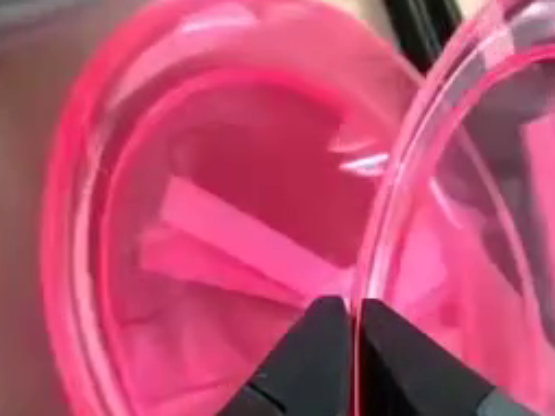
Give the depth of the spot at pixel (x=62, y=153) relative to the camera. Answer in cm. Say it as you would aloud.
fourteen centimetres

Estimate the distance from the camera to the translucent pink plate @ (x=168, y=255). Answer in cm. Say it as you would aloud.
sixteen centimetres

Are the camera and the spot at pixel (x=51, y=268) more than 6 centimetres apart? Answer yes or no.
yes

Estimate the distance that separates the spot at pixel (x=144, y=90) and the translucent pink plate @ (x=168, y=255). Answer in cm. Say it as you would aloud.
four centimetres

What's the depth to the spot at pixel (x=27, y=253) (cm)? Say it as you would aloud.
fourteen centimetres

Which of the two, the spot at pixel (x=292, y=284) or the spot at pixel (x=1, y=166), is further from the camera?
the spot at pixel (x=292, y=284)

